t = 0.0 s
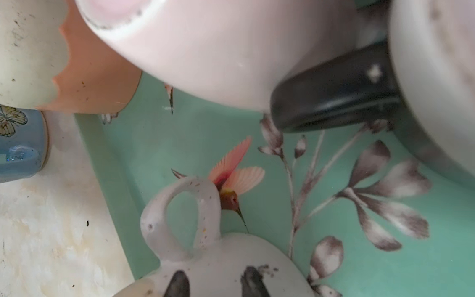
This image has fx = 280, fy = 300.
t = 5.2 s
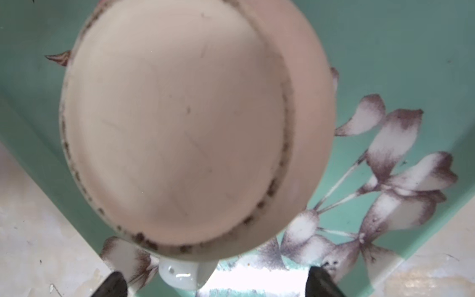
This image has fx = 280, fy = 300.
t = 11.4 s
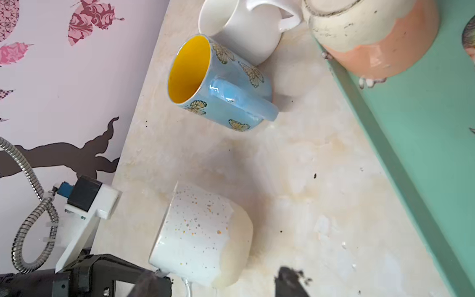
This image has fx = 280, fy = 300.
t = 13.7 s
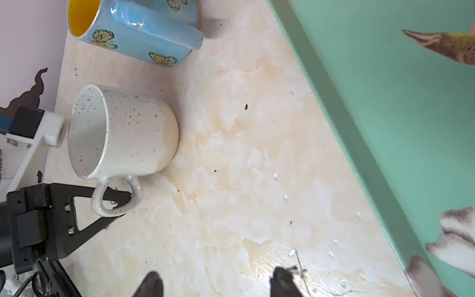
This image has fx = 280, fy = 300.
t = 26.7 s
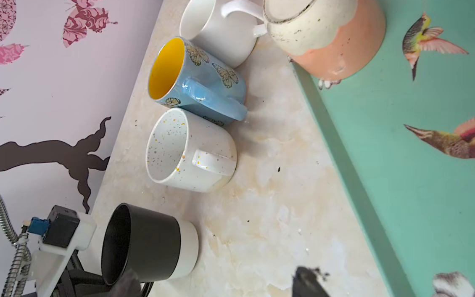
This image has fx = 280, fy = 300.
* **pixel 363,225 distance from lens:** 24.5 cm
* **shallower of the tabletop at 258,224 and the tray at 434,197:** the tray
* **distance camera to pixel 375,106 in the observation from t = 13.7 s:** 19.9 cm
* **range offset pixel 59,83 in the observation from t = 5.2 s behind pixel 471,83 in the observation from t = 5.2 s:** 5.4 cm
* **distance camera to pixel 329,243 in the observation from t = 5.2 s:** 16.3 cm
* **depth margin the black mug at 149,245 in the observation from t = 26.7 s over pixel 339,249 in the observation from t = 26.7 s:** 6.1 cm
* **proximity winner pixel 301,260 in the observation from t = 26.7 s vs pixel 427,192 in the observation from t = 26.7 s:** pixel 427,192 in the observation from t = 26.7 s
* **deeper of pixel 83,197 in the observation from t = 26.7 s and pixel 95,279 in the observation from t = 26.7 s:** pixel 83,197 in the observation from t = 26.7 s
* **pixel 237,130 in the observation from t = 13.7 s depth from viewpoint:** 27.4 cm
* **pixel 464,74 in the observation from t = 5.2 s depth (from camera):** 13.7 cm
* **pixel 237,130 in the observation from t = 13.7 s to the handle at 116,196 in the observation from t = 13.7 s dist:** 14.8 cm
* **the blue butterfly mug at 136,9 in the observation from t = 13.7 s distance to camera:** 21.9 cm
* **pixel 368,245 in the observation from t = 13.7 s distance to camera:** 20.5 cm
